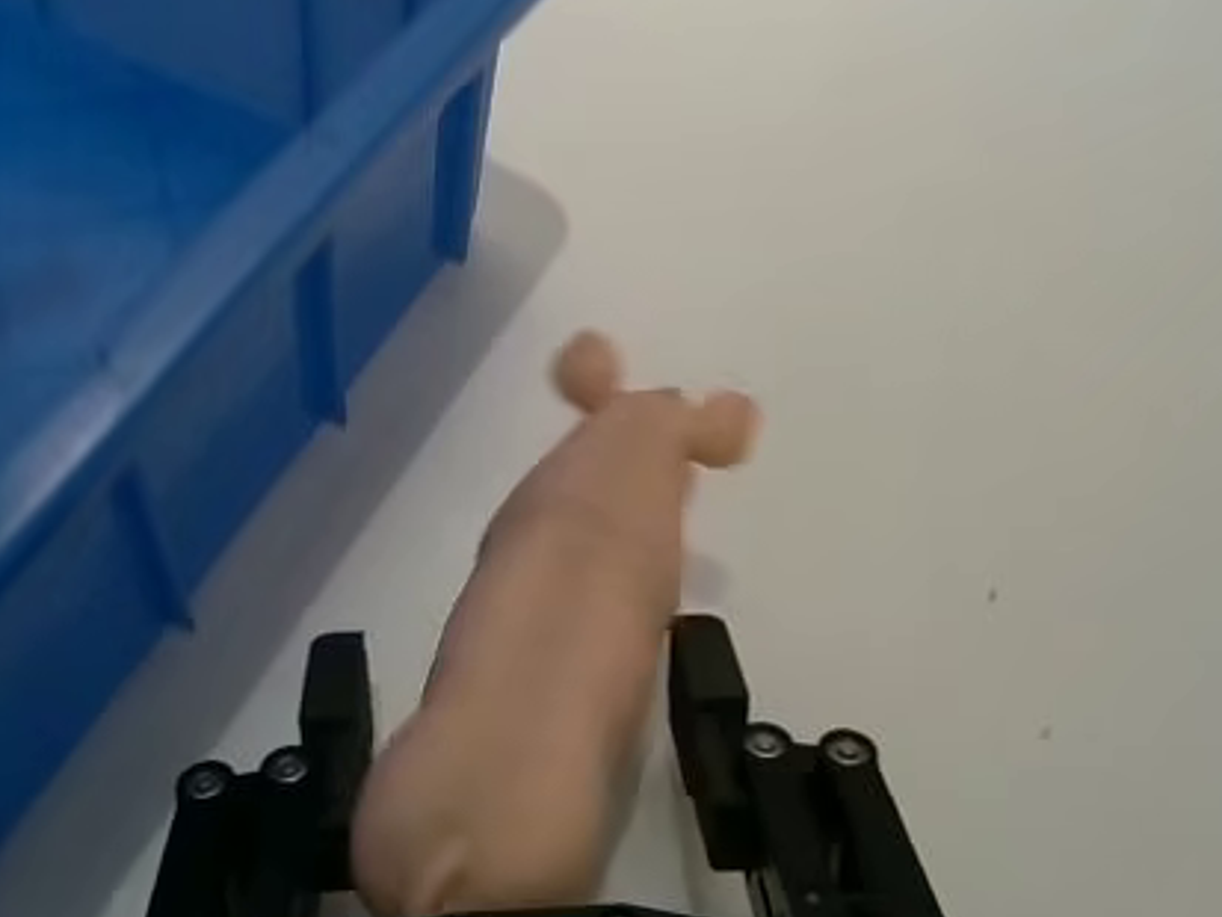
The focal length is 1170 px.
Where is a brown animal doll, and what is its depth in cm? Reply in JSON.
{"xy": [495, 800], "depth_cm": 14.1}
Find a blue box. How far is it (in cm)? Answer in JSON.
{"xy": [22, 66], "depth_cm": 26.4}
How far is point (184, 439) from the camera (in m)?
0.161
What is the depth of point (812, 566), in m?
0.210
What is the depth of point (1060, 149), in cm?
28.4
